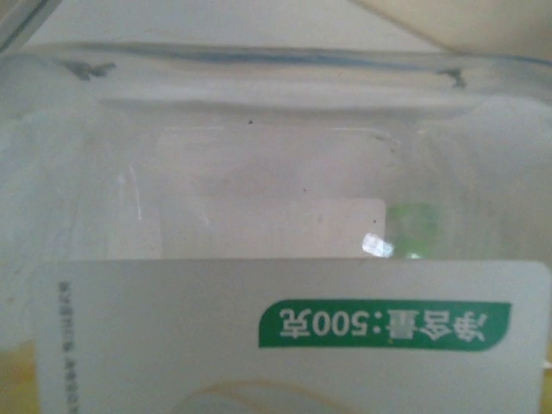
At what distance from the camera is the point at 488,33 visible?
0.43 m

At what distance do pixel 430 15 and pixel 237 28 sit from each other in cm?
25.4

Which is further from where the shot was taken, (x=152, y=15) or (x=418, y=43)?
(x=418, y=43)

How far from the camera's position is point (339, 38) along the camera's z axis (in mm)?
418

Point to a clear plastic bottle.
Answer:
[276,172]

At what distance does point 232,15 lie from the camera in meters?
0.39

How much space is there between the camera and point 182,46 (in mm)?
356

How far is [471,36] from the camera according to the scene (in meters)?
0.44

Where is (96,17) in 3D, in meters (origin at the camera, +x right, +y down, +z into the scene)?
(-0.183, -0.191, 0.340)

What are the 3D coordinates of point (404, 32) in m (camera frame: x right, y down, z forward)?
(0.172, -0.235, 0.454)

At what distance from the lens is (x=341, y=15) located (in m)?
0.43

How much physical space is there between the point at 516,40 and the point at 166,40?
431 millimetres

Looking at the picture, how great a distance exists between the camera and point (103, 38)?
335 mm

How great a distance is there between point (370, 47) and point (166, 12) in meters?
0.25

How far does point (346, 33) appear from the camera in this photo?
424 millimetres

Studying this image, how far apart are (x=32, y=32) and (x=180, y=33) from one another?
138 millimetres

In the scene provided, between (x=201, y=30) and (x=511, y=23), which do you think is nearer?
(x=201, y=30)

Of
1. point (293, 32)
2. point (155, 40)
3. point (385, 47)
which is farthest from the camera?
point (385, 47)
